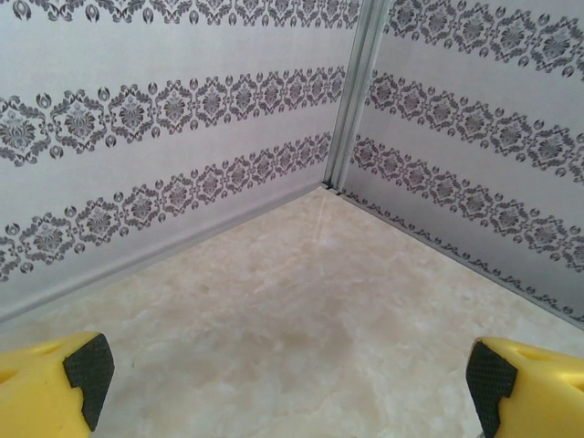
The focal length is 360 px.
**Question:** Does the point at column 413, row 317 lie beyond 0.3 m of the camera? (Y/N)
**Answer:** Y

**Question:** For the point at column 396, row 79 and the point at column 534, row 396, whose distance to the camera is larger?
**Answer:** point at column 396, row 79

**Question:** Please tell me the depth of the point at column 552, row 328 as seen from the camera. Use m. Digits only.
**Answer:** 0.517

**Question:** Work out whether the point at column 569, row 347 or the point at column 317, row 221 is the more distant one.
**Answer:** point at column 317, row 221

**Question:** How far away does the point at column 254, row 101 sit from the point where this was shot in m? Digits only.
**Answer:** 0.568

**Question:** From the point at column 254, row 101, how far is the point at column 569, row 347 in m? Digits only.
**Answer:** 0.578

